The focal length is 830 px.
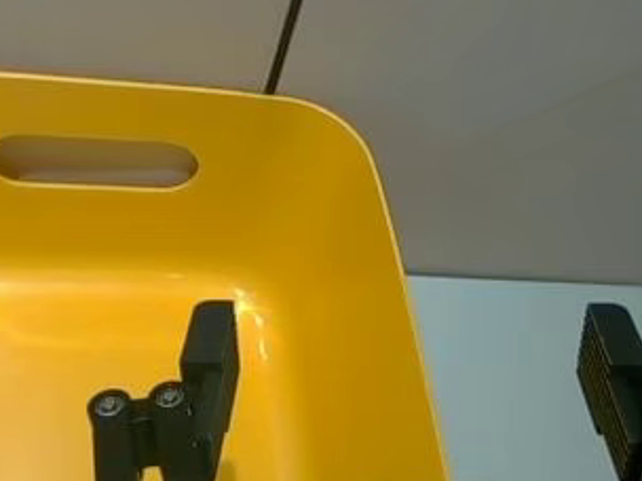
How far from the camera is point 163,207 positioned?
365mm

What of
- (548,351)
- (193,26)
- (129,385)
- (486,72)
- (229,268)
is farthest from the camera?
(548,351)

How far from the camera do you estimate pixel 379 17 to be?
0.956 ft

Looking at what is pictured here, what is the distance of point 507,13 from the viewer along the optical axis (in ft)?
0.966

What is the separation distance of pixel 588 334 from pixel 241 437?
237mm

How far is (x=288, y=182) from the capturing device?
1.167 ft

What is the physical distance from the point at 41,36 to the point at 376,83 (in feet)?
0.407

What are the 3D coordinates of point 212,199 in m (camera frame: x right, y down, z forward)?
(-0.047, -0.019, 0.364)

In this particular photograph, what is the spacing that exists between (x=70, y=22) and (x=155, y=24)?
2.8 centimetres

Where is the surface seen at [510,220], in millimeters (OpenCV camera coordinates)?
(94, -10, 410)

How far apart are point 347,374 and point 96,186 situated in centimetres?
13.0

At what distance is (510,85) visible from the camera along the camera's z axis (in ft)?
1.072

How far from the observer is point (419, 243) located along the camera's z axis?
1.384 feet

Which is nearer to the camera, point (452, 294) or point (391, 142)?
point (391, 142)

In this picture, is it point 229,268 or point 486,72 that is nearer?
point 486,72

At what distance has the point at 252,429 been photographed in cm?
37.7

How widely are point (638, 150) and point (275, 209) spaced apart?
6.58 inches

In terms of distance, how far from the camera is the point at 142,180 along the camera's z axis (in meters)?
0.360

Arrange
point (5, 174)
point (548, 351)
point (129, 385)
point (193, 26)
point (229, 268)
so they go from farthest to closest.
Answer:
point (548, 351), point (229, 268), point (129, 385), point (5, 174), point (193, 26)

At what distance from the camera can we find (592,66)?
32.0cm

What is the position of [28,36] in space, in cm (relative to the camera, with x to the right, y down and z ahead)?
(-10.2, -7.1, 28.8)

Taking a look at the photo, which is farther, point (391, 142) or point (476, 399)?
point (476, 399)

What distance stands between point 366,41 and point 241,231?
119 millimetres
